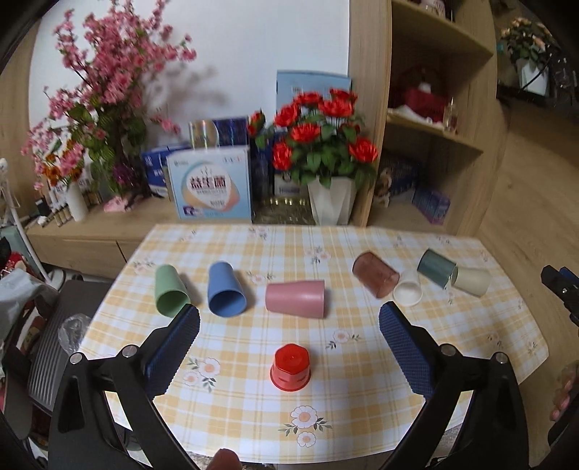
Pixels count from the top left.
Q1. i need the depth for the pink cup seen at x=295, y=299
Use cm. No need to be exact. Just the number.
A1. 38

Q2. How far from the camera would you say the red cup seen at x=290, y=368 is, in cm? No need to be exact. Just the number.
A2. 26

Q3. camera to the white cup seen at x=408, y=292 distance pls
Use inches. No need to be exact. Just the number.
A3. 17

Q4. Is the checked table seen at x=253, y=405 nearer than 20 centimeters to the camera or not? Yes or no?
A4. no

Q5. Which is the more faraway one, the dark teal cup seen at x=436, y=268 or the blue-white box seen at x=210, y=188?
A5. blue-white box

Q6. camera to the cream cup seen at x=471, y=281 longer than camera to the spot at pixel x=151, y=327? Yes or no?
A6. yes

